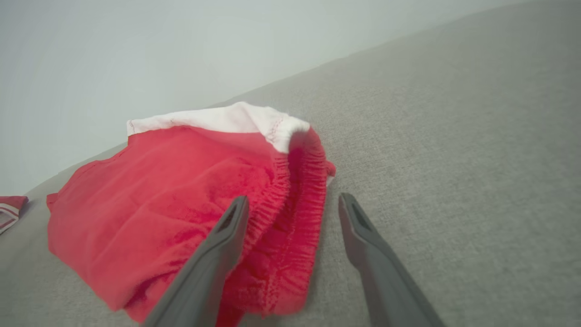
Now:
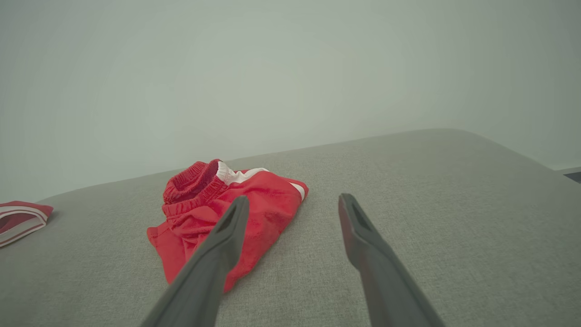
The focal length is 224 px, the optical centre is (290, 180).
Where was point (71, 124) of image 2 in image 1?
[43, 97]
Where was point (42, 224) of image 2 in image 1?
[14, 219]
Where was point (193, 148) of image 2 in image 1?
[181, 99]
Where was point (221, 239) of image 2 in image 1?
on the gripper
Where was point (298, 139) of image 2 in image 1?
[309, 61]
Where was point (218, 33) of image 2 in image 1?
out of view
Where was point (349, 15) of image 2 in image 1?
out of view
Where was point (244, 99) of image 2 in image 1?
[228, 15]
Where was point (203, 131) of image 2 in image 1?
[187, 74]
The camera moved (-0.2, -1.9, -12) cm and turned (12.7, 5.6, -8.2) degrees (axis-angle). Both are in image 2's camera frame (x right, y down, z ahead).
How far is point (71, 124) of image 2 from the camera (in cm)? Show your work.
Match in image 1: (43, 97)
Lens distortion: too large to triangulate
Depth by eye ≈ 63.3 cm
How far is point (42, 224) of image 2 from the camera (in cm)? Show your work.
Match in image 1: (14, 219)
Lens distortion: too large to triangulate
Depth by eye ≈ 37.1 cm
